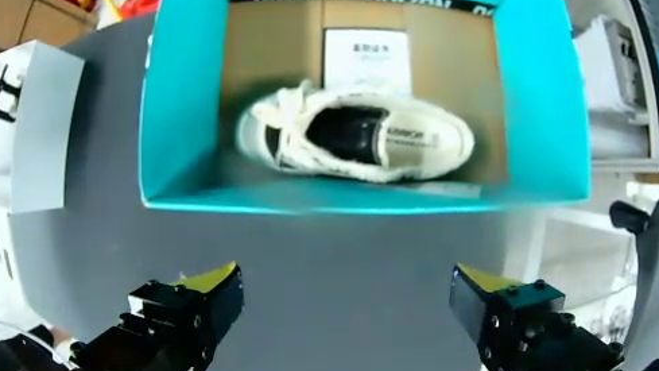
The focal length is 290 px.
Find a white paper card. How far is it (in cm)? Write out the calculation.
Pixel: (363, 58)
Edge pixels: (325, 59), (409, 63)
Apparent size = sqrt((409 - 325)^2 + (63 - 59)^2) = 84 px
Real size: about 10.7 cm
Distance = focal length * real size / apparent size = 290 * 10.7 / 84 = 36.9 cm
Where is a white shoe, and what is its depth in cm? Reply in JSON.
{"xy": [371, 136], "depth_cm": 26.0}
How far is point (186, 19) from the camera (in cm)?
23.4
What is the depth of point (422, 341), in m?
0.35
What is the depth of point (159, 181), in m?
0.21
